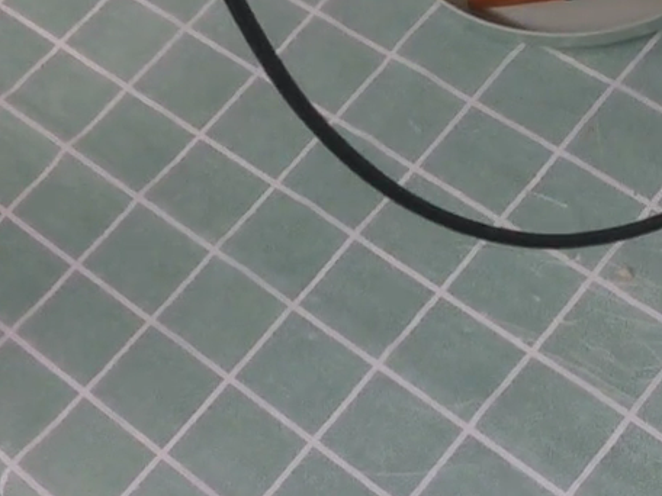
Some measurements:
estimated depth of pixel (x=138, y=74) - 64 cm
pixel (x=211, y=52) distance from lens - 63 cm
lens-to-pixel (x=73, y=398) distance - 56 cm
pixel (x=341, y=293) depth value - 55 cm
